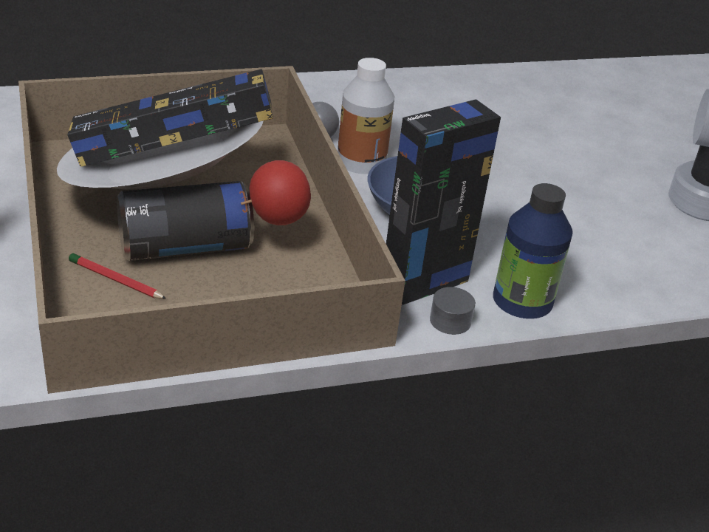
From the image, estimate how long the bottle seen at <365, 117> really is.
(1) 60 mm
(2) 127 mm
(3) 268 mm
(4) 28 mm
2
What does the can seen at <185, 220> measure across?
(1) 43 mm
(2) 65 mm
2
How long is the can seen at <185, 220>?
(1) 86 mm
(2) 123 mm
2
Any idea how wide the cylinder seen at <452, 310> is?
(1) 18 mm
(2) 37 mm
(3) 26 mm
2
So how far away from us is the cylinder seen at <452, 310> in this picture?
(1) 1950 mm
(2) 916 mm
2
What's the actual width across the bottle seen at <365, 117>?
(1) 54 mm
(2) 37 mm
1
